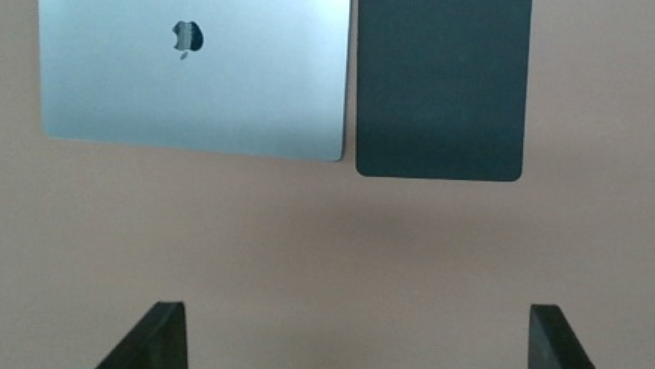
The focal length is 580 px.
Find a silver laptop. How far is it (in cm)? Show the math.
Location: (197, 39)
Edge pixels: (40, 30), (346, 51)
Span in pixels = √((346 - 40)² + (51 - 30)²) = 307 px
Actual span ≈ 30.4 cm
Depth = focal length · actual span / span in pixels = 580 · 30.4 / 307 = 57.4 cm
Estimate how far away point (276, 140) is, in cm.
56.9
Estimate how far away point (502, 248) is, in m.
0.584
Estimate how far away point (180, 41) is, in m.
0.557
